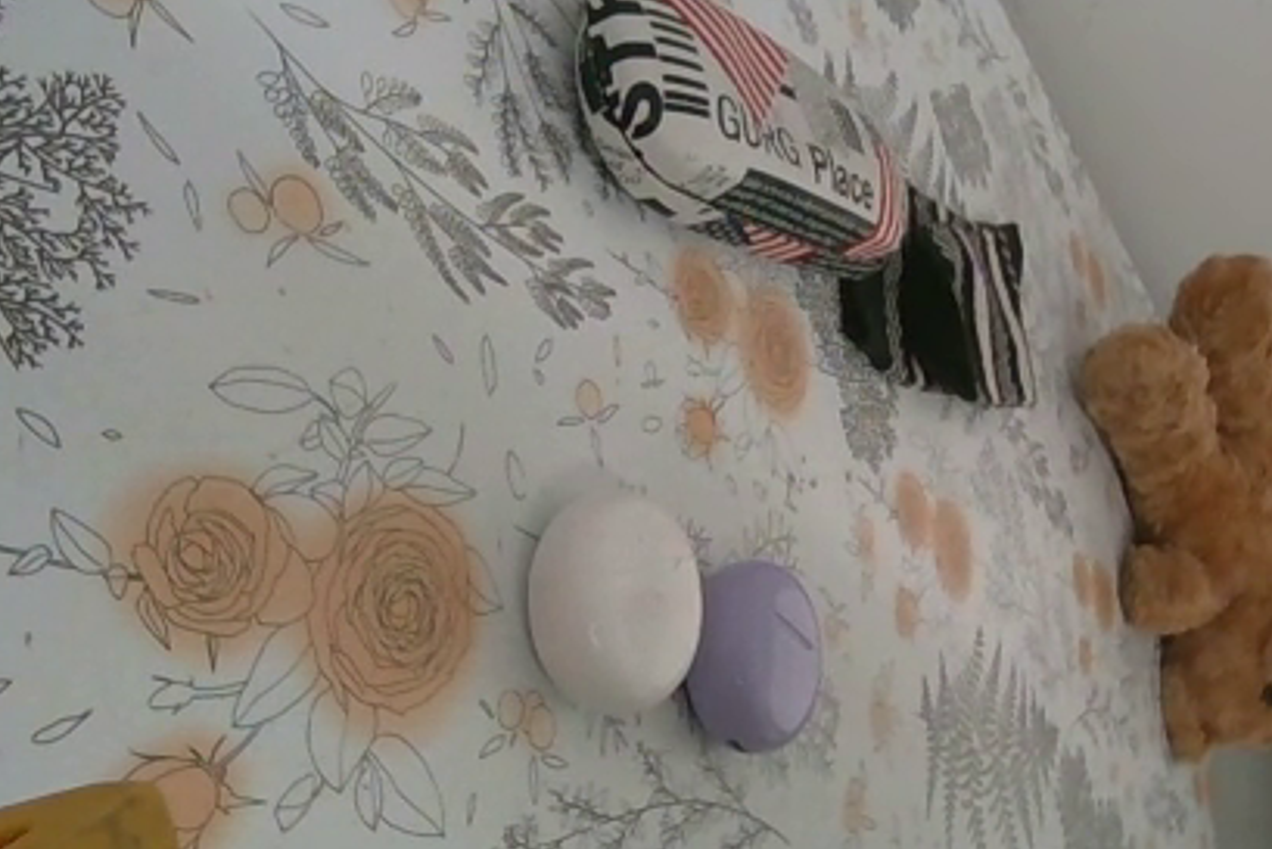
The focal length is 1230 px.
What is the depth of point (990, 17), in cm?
64.5
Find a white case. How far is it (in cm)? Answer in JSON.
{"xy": [614, 604], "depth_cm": 26.0}
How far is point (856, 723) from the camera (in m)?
0.391
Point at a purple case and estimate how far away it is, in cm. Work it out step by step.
Position in the image: (757, 651)
Opposite edges: (752, 561), (752, 751)
Size in the image = 751 - 561 = 190 px
True size ≈ 4.8 cm
Depth = focal length · true size / size in the image = 1230 · 4.8 / 190 = 31.1 cm
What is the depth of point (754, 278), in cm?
37.7
